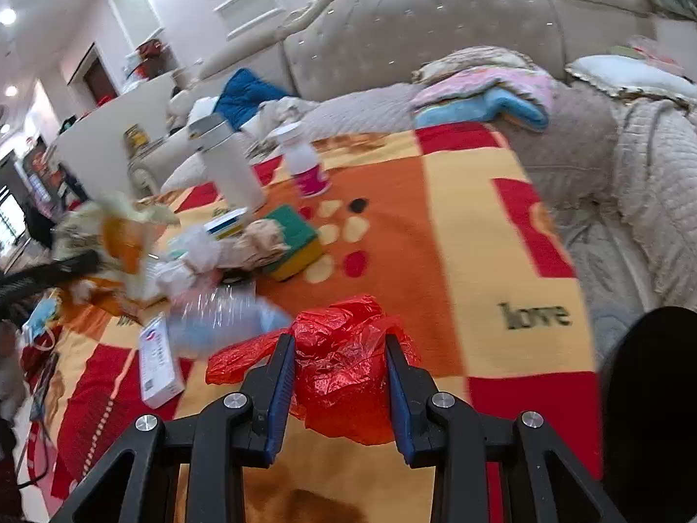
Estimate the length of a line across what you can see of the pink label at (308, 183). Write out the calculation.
Actual span ≈ 4.7 cm
Endpoints: (298, 188), (327, 175)
Apparent span = √((327 - 298)² + (188 - 175)²) = 32 px
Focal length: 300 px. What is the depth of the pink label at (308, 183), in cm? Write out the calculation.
Depth = focal length × actual span / apparent span = 300 × 4.7 / 32 = 44.1 cm
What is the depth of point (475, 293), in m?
0.22
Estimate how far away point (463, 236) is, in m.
0.27
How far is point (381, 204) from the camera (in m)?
0.35
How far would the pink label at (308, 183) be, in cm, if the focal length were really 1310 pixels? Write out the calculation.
Depth = focal length × actual span / apparent span = 1310 × 4.7 / 32 = 192.4 cm
